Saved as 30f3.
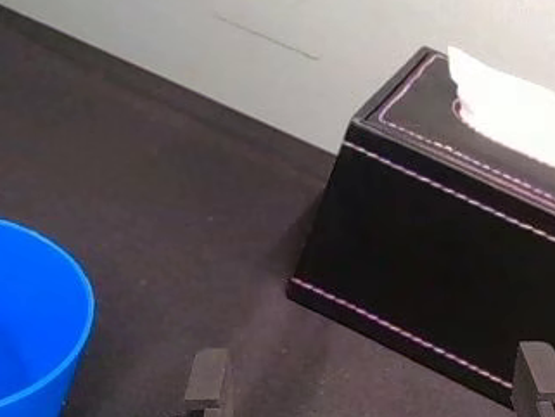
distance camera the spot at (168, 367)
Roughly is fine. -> About 26cm.
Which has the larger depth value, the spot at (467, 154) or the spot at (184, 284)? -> It's the spot at (184, 284).
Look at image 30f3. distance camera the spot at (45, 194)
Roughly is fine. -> Roughly 33cm from the viewpoint.
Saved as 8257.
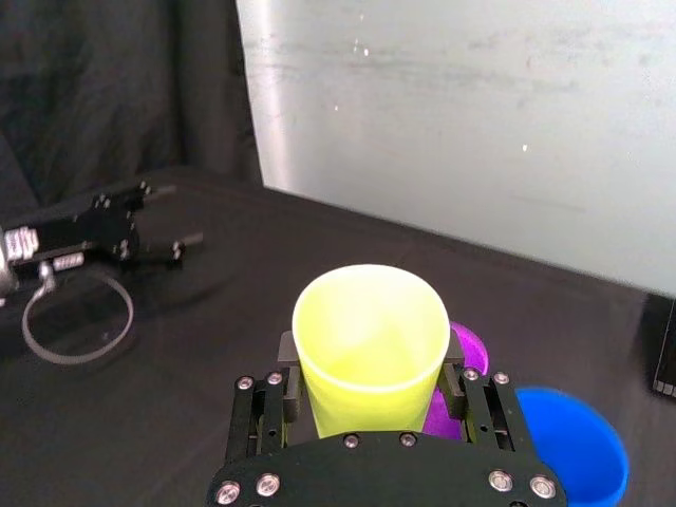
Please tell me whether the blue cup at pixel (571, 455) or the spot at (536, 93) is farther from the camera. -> The more distant is the spot at (536, 93).
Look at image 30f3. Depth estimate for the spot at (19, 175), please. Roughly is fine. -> Estimated at 34cm.
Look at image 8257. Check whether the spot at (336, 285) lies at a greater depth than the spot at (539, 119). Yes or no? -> No.
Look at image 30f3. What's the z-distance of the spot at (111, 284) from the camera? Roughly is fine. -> 29cm.
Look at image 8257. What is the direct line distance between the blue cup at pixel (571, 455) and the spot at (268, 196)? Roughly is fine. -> It comes to 56cm.
